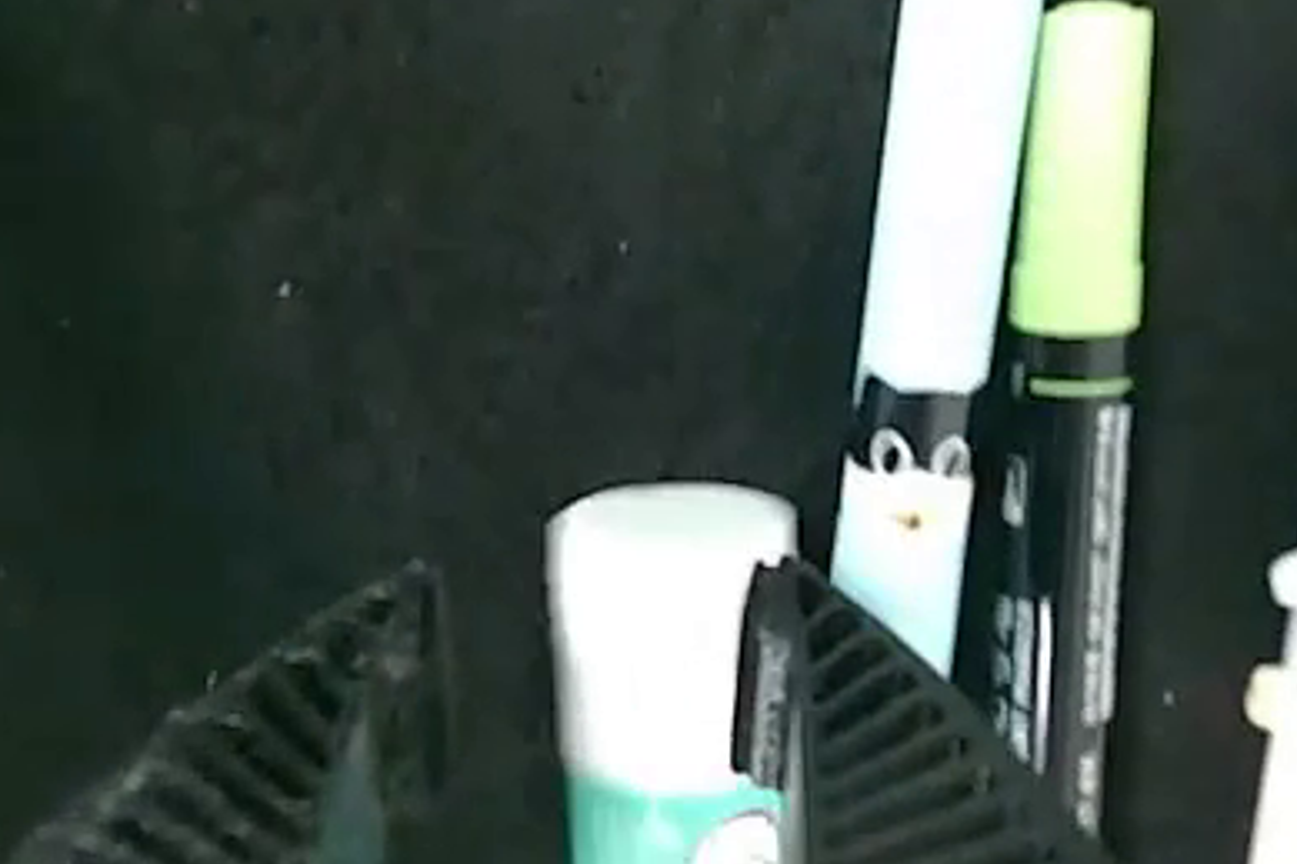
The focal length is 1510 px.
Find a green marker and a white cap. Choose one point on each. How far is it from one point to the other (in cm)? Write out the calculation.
Green marker: pixel (1078, 241), depth ≈ 12.7 cm
White cap: pixel (655, 562), depth ≈ 12.8 cm
Gap across the image ≈ 4.4 cm
Depth gap = 12.8 − 12.7 = 0.1 cm
Straight-line distance = √(gap across the image² + depth gap²) = √(4.4² + 0.1²) = 4.4 cm
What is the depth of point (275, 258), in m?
0.138
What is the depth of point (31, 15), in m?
0.133
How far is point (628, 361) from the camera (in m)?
0.139
